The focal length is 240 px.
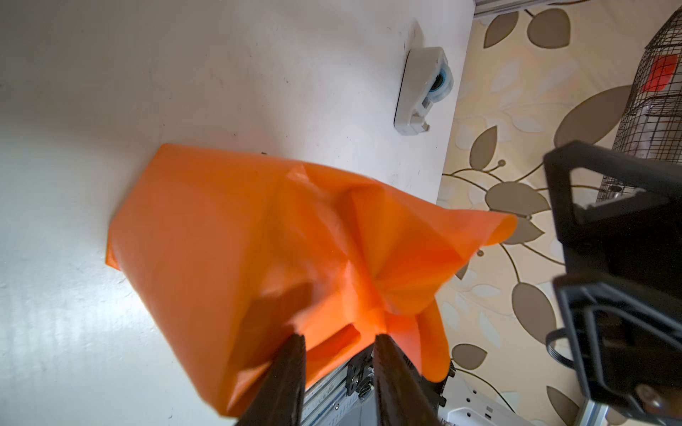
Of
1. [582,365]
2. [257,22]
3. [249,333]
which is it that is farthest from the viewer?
[257,22]

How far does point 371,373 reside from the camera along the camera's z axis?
50.8 cm

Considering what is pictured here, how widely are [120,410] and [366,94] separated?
36.6 cm

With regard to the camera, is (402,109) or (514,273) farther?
(514,273)

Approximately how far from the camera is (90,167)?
0.432 ft

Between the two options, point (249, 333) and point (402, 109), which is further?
point (402, 109)

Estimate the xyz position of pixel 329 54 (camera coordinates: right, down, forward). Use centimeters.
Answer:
(-1.2, -15.5, 24.9)

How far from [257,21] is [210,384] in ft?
0.729

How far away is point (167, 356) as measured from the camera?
185 millimetres

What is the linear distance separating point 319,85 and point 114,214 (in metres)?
0.200

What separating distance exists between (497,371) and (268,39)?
33.96 inches

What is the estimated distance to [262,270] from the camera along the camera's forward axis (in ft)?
0.262

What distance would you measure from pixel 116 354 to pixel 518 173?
2.515 ft

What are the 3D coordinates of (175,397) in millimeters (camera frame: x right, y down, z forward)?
(-138, 144, 196)

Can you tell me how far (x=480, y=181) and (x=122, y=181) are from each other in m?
0.725

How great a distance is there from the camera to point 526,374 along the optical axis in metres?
0.611

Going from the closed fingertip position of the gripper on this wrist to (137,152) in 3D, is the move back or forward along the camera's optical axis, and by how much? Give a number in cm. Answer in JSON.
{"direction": "forward", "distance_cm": 5.2}

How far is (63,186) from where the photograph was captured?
0.413 feet

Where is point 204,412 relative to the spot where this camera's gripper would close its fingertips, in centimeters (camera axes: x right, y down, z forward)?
(-12.7, 12.3, 12.6)

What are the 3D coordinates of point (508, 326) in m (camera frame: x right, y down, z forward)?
(0.447, 0.282, 0.629)

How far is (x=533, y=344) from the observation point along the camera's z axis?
59.9 centimetres

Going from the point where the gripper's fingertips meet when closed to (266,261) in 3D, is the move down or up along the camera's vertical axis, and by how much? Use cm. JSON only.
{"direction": "up", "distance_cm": 3.5}

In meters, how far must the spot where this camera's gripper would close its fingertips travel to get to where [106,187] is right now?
0.158

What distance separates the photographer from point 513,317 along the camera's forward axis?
0.622 meters

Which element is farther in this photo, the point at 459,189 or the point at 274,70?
the point at 459,189

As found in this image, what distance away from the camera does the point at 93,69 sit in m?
0.125

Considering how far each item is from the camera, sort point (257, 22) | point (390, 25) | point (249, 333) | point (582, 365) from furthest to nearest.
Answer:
point (390, 25)
point (257, 22)
point (582, 365)
point (249, 333)
